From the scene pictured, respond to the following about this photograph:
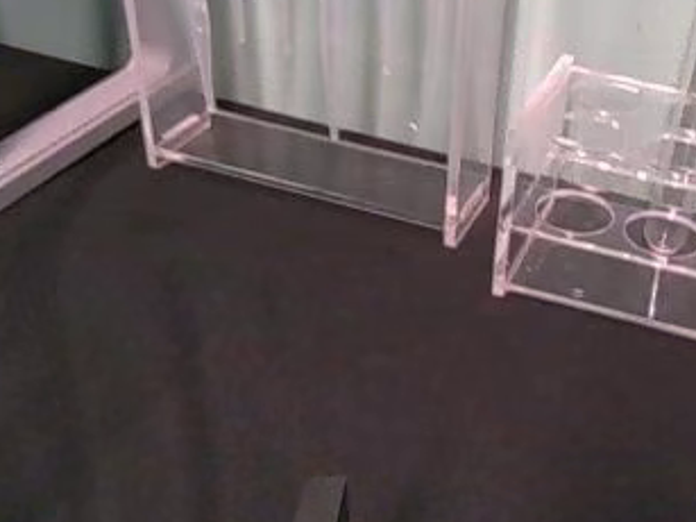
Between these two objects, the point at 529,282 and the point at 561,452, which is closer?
the point at 561,452

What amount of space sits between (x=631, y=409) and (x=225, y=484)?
0.134 m

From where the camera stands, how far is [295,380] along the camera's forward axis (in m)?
0.313

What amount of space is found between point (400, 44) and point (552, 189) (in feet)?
0.331

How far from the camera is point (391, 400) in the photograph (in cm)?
30.4

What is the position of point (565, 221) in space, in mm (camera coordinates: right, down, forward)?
(94, -17, 376)

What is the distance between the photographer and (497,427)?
0.292m

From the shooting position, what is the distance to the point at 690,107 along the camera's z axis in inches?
14.02

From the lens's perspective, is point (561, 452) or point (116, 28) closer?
point (561, 452)

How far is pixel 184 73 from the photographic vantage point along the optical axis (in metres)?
0.431

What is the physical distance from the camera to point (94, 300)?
1.152 feet

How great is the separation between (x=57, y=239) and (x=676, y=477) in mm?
258

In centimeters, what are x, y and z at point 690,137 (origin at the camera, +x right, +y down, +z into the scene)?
(14.5, -5.2, 36.1)

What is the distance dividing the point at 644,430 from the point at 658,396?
0.058 feet

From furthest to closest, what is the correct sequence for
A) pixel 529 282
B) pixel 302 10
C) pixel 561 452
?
pixel 302 10
pixel 529 282
pixel 561 452

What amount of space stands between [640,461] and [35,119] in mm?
346

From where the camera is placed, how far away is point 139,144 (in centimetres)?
45.0

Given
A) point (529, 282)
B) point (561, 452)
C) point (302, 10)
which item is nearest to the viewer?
point (561, 452)

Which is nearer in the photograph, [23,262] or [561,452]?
[561,452]

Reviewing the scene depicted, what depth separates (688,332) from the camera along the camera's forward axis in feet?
1.061

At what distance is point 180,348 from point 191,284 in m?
0.036

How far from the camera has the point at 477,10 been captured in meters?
0.365

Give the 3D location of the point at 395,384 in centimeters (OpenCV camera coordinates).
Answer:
(1.7, 4.2, 31.0)
